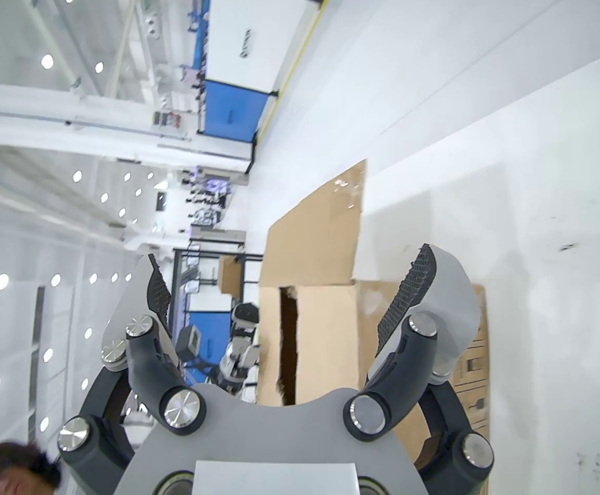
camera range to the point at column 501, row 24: 0.770 m
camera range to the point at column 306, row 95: 2.424 m
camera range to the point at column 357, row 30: 1.602 m
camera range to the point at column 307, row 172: 2.278 m
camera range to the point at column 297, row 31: 2.604 m
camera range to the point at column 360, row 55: 1.573 m
